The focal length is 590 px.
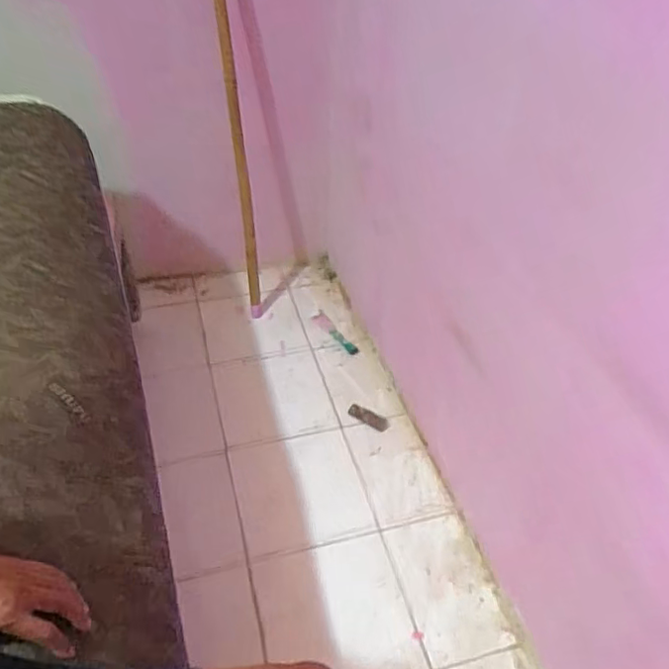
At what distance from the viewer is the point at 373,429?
152.3 centimetres

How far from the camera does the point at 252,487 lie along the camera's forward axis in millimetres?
1417

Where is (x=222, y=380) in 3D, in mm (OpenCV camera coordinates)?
(-322, 132, 1678)

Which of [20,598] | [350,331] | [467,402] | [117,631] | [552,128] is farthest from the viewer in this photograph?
[350,331]

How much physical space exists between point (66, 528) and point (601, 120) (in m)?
1.20

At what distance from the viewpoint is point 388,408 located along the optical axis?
5.225 feet

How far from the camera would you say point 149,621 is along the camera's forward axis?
0.68 m

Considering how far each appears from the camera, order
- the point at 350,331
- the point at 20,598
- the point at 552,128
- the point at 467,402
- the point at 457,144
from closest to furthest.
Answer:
1. the point at 20,598
2. the point at 552,128
3. the point at 457,144
4. the point at 467,402
5. the point at 350,331

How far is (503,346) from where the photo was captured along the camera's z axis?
5.006 feet

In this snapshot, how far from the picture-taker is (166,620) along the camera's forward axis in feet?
2.28

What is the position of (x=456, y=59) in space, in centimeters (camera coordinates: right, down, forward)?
(22.7, -51.1, 108.9)

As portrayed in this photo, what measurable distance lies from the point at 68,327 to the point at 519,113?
0.99 meters

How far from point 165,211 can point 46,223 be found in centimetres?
101.0

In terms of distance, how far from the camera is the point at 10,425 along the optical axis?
0.69m

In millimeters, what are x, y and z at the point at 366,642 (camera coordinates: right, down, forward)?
(62, 598, 1139)

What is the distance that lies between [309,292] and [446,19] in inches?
43.82

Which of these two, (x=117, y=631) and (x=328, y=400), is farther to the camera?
(x=328, y=400)

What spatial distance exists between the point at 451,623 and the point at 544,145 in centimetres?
104.5

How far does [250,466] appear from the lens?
1.45 meters

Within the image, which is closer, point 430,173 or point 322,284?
point 430,173

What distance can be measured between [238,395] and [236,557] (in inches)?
18.73

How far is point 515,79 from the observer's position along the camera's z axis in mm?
1152

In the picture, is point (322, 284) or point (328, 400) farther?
point (322, 284)
